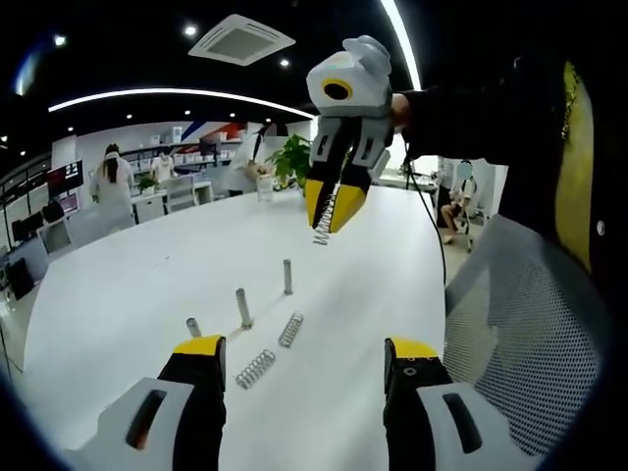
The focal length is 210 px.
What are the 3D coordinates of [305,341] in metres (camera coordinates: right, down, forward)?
(-0.005, 0.121, 0.233)

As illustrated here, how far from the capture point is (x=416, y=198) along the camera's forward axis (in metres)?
1.276

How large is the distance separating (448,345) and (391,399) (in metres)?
0.235

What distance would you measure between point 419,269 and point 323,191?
1.009 feet

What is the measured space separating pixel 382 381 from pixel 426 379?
14.5 centimetres

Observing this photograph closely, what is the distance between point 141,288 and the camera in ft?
1.011

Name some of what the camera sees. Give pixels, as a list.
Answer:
- ceiling air vent (240, 40)

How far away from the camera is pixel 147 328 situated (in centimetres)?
21.9

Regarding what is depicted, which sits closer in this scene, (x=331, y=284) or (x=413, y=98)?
(x=413, y=98)

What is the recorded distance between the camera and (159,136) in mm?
3659

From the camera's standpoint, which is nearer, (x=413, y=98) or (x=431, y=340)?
(x=413, y=98)

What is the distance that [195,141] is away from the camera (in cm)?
450.2

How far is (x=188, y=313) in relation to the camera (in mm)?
266

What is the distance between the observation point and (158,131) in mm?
3619

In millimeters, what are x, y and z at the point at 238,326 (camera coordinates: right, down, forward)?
(-96, 113, 253)

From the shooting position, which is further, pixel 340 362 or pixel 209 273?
pixel 209 273

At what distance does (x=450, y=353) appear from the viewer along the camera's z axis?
0.194 meters

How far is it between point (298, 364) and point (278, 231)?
18.45 inches
